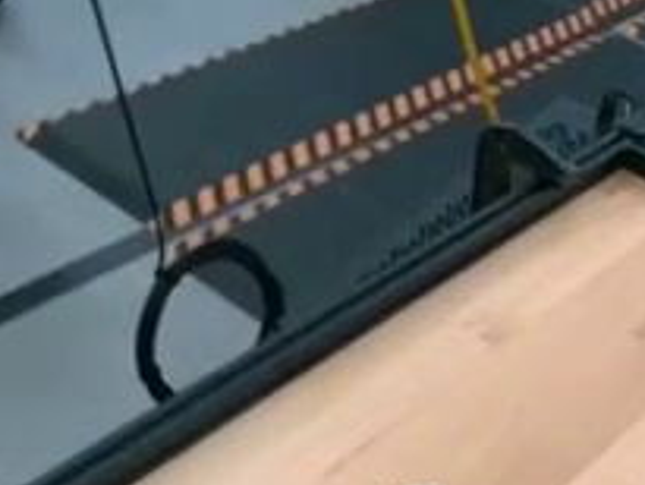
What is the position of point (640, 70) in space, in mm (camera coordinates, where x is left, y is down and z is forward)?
(-833, -457, 2638)

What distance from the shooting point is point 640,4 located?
2955 mm

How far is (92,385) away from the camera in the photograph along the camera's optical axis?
1.784 m

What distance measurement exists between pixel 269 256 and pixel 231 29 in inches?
37.71

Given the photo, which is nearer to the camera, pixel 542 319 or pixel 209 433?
pixel 209 433

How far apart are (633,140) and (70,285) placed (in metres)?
1.425

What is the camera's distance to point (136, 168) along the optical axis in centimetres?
228.9

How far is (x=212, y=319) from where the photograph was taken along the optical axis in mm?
1865

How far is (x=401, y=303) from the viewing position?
62.1 centimetres

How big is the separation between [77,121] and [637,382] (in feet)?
6.673

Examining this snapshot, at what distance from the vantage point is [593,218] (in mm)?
694

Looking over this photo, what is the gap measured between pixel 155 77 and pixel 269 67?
263 mm

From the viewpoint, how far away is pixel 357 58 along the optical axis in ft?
8.771

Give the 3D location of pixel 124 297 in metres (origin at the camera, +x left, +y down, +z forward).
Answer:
(0.343, 0.106, 1.962)

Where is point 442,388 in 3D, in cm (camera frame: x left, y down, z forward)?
(-6.7, 8.2, 56.9)

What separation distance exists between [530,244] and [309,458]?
0.750 ft

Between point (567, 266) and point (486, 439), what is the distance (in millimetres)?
163

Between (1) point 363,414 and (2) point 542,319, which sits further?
(2) point 542,319

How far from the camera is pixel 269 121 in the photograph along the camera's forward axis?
7.983 feet

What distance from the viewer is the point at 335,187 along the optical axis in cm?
221.7
